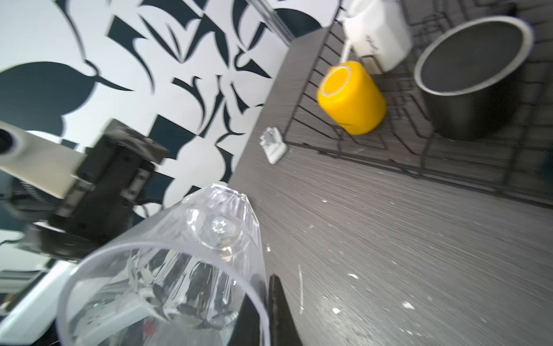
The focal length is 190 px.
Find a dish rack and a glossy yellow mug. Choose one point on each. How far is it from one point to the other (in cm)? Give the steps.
Dish rack: pixel (469, 169), depth ≈ 25.5 cm
Glossy yellow mug: pixel (350, 97), depth ≈ 29.7 cm
Gap across the image ≈ 17.4 cm
Depth gap = 29.7 - 25.5 = 4.2 cm
Total distance = √(gap across the image² + depth gap²) = √(17.4² + 4.2²) = 17.9 cm
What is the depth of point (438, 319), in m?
0.23
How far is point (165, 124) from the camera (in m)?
0.63
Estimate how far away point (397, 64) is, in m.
0.37
